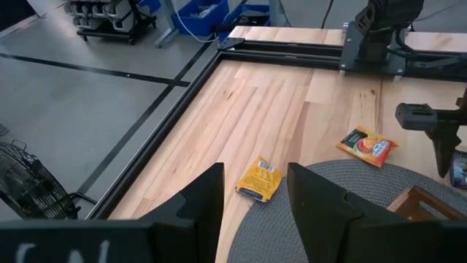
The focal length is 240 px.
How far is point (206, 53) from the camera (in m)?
2.370
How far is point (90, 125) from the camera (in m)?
1.925
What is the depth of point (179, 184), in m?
0.417
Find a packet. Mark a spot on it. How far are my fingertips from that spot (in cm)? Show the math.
Where the fingertips would meet: pixel (257, 175), depth ≈ 11.0 cm
Packet: pixel (363, 143), depth ≈ 39.8 cm
Ahead = object depth - fingertip depth = 39.8 - 11.0 = 28.8 cm
Right of the fingertips ≈ 20.7 cm
Down from the fingertips ≈ -0.2 cm
Total distance = √(ahead² + right² + down²) = √(28.8² + 20.7² + (-0.2)²) = 35.5 cm
